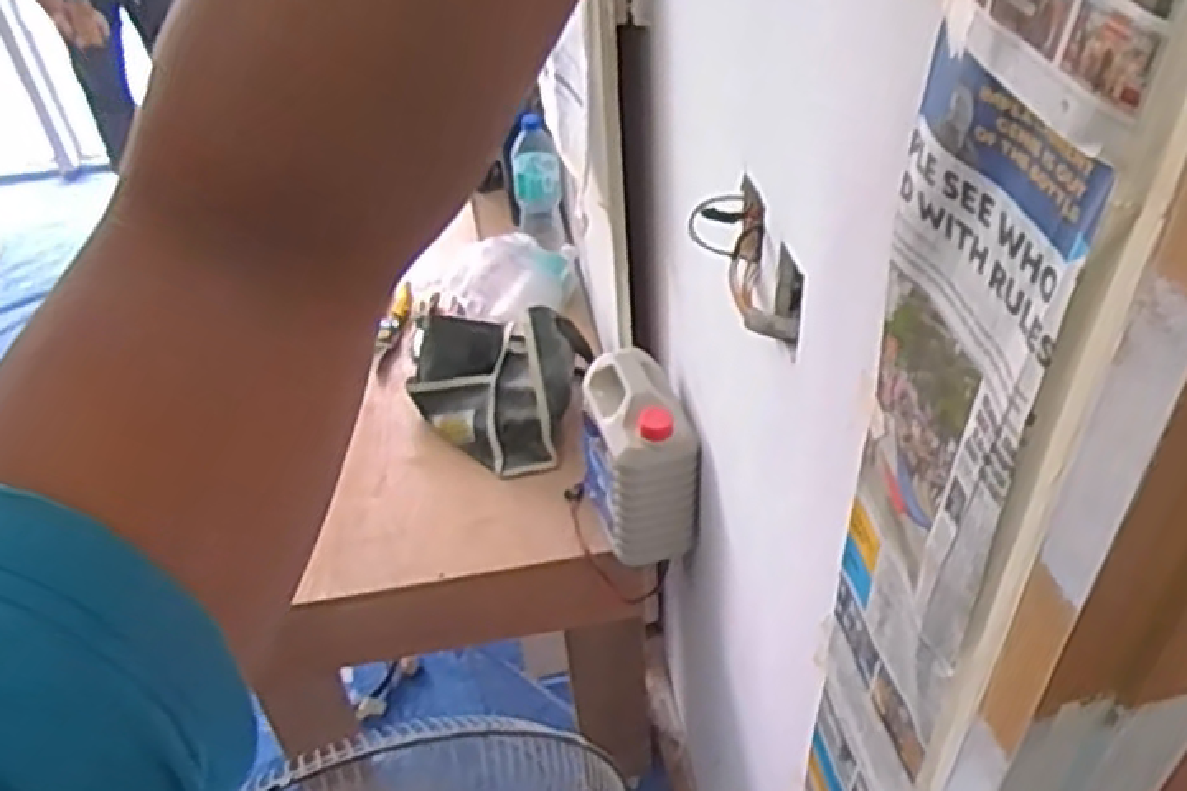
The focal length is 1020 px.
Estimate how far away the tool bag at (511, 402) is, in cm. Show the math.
Opposite edges: (411, 358), (593, 358)
Real size ≈ 27.0 cm
Apparent size = 593 − 411 = 182 px
Depth = focal length × real size / apparent size = 1020 × 27.0 / 182 = 151.3 cm
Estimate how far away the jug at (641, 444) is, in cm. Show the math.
Opposite edges: (633, 347), (643, 567)
Real size ≈ 28.7 cm
Apparent size = √((643 − 633)² + (567 − 347)²) = 220 px
Depth = focal length × real size / apparent size = 1020 × 28.7 / 220 = 133.1 cm
